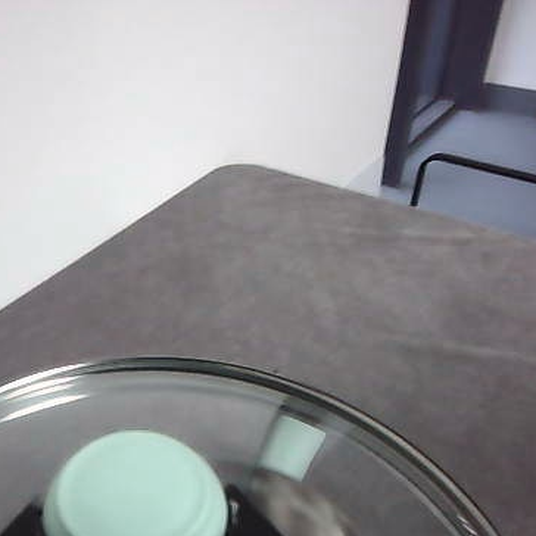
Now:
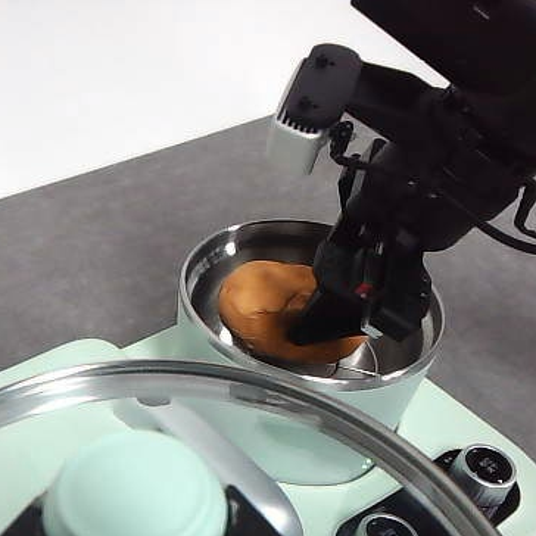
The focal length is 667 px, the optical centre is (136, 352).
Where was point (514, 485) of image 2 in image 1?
out of view
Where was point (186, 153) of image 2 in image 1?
[30, 307]
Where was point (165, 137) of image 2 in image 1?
[3, 294]
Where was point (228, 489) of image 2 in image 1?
on the gripper
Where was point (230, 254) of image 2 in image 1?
hidden
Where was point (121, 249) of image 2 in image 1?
out of view
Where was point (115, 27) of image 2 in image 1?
out of view
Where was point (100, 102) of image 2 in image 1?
out of view
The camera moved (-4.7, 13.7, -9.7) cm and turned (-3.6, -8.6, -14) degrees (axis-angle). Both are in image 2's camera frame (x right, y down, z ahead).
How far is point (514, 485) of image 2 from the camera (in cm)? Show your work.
Match in image 1: out of view, so can't triangulate
Estimated depth ≈ 40.9 cm
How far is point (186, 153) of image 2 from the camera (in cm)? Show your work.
Match in image 1: (30, 307)
Lens distortion: small
Without the rotation = (30, 307) rotated by (3.6, 8.6, 14) degrees = (149, 254)
Shift in y = 254 - 153 = 101 px
Pixels from centre = 254 - 352 = -98 px
Depth = (focal length * move down - pixels from centre * move ahead) / shift = (667 * 13.7 - (-98) * (-9.7)) / 101 = (9137.9 - 950.6) / 101 = 8187.3 / 101 = 81.1 cm
